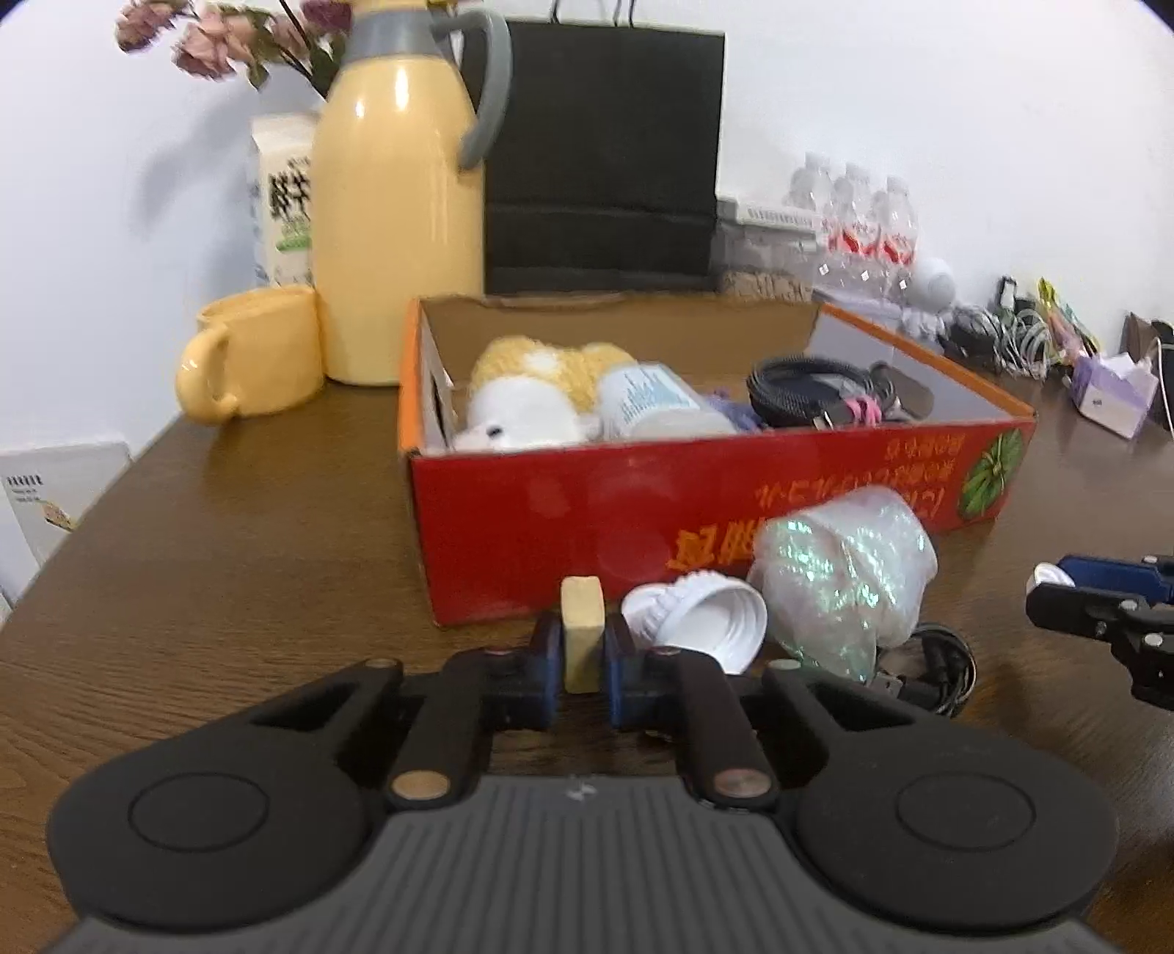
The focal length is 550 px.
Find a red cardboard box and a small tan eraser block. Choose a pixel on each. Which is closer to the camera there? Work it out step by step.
Red cardboard box: at (588, 514), depth ≈ 17.4 cm
Small tan eraser block: at (582, 632), depth ≈ 13.0 cm
Comparison: 13.0 < 17.4
Closer: small tan eraser block
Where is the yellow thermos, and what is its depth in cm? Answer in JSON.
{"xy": [397, 221], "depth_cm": 32.8}
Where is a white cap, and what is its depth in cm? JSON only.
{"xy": [705, 613], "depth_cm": 15.2}
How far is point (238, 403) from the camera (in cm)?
33.0
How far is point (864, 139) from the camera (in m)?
0.535
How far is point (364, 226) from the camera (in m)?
0.326
